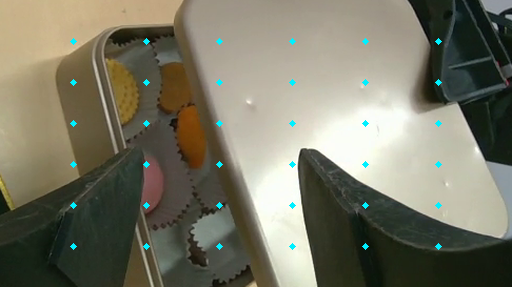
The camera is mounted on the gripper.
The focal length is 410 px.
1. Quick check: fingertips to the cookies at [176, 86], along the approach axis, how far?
Roughly 12 centimetres.
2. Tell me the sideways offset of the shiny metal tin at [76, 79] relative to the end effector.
Probably 9 centimetres to the left.
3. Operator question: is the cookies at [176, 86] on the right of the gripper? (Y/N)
N
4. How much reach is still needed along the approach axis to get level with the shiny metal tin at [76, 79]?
That'd be 9 centimetres.
